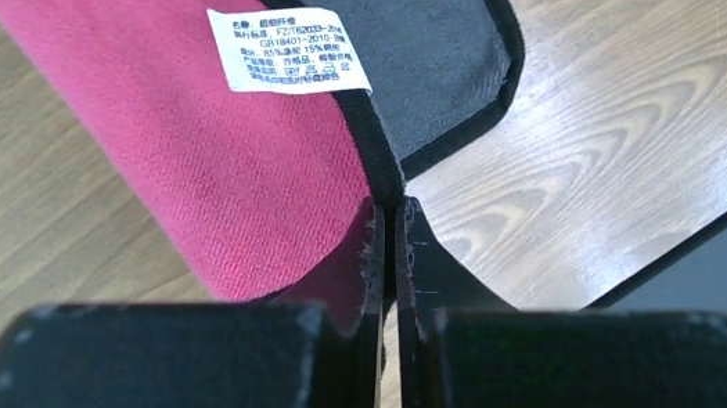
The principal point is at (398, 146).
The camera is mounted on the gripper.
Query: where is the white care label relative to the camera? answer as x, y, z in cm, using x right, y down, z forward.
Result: (-2.7, -2.2, 13.6)
